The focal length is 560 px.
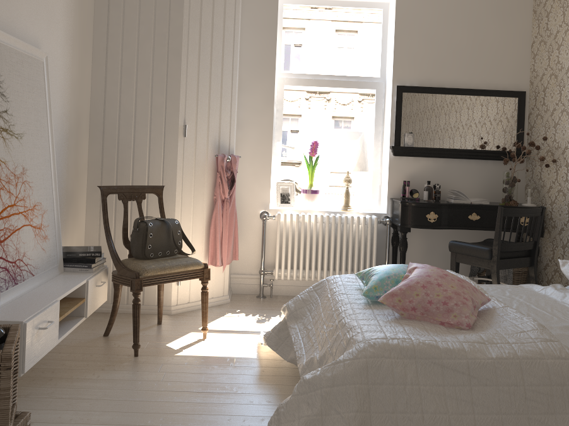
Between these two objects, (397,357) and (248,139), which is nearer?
(397,357)

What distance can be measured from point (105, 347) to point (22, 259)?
2.87ft

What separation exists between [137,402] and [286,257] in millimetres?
2181

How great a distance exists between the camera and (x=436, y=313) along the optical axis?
2.13m

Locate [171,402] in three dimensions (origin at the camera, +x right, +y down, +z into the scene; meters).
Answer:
(-0.50, 0.83, 2.54)

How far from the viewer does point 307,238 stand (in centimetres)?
437

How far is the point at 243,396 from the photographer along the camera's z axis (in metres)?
2.64

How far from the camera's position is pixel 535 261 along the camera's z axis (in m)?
3.77

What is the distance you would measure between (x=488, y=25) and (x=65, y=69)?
3.26 m

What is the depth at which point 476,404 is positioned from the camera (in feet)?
5.88

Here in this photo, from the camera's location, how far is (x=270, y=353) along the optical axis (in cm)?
321

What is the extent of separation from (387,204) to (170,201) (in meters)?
1.77

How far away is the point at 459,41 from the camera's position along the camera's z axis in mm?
4424

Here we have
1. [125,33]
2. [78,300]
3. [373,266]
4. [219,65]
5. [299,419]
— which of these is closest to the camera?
[299,419]

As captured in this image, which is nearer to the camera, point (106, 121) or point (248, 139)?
point (106, 121)

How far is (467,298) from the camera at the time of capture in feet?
7.05

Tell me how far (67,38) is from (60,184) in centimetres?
88

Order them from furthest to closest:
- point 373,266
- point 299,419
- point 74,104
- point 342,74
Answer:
1. point 342,74
2. point 373,266
3. point 74,104
4. point 299,419

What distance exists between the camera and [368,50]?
469 cm

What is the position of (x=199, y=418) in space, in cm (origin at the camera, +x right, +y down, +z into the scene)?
(-36, 85, 240)

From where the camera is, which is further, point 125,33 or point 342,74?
point 342,74

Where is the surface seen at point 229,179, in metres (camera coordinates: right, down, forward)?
(-0.41, -0.25, 4.16)

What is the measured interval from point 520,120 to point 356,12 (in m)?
1.63
